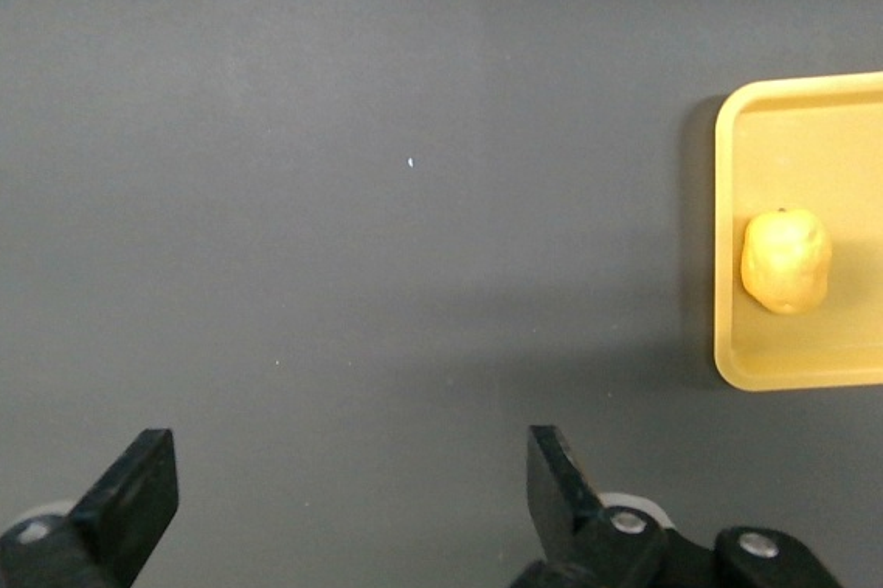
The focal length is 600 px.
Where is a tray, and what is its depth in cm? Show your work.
Pixel: (798, 140)
Endpoints: (798, 79), (798, 387)
Size in pixels = 387 - 79 = 308 px
Real size ≈ 25.9 cm
Distance = focal length · real size / size in pixels = 600 · 25.9 / 308 = 50.5 cm
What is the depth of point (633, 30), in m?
0.502
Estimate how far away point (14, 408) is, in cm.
56.1
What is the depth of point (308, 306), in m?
0.541
